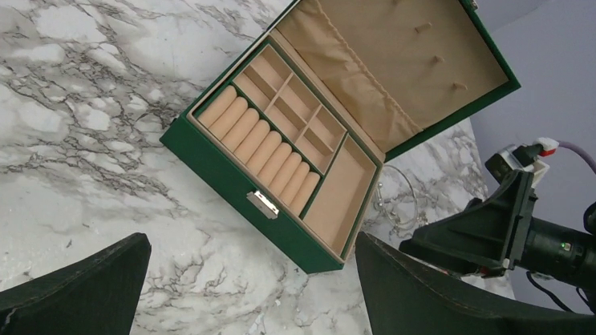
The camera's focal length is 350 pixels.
Because of the box lid, which side of the frame is the risky lane, left or right? Answer: Right.
With the gripper at the image centre, which of its sides is more likely to bump the box lid, right or left? Answer: Right.
